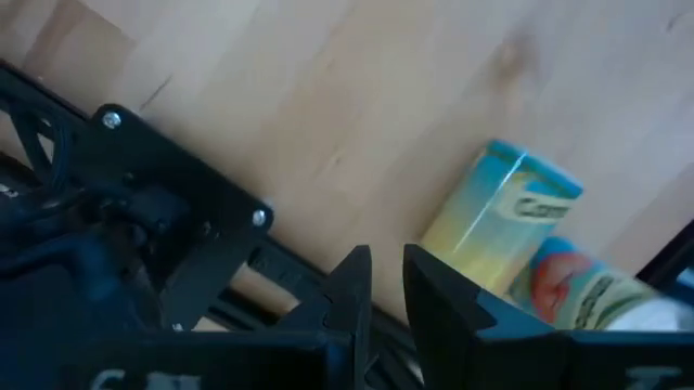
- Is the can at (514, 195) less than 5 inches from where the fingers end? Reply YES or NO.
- NO
